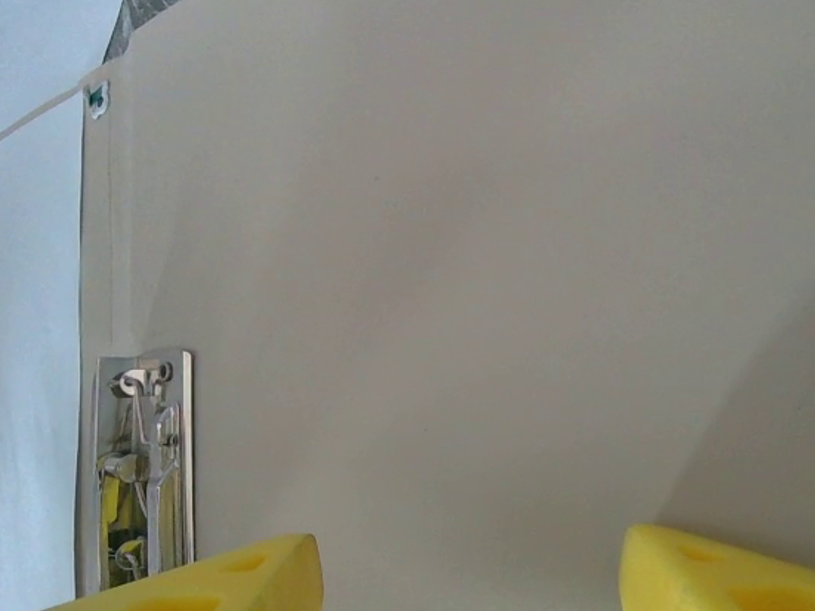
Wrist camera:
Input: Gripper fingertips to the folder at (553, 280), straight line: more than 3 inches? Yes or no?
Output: No
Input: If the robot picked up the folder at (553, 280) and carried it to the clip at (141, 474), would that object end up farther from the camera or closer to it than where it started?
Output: Farther
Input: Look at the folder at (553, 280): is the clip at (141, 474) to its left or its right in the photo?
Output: Left
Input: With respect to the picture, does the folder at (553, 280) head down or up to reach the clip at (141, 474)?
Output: Down
